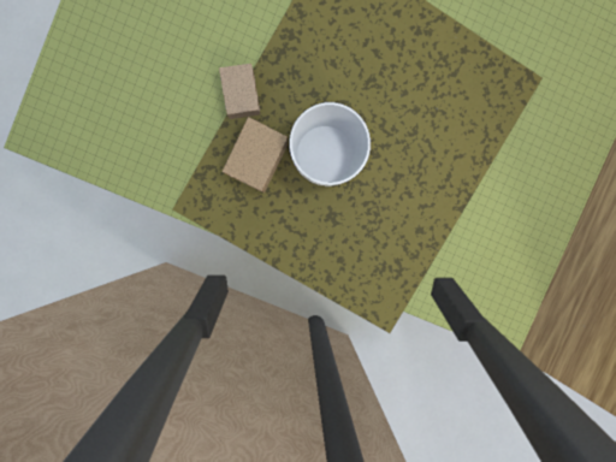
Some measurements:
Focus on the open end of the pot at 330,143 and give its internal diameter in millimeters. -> 101
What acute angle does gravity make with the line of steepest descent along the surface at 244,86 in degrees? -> 90
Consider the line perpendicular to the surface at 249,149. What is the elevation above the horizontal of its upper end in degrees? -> 90
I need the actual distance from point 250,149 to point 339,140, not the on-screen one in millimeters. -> 137
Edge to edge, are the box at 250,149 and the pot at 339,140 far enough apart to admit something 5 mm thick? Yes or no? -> Yes
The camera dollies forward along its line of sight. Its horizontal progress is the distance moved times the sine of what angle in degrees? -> 4
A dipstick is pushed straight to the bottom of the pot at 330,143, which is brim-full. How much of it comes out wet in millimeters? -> 65
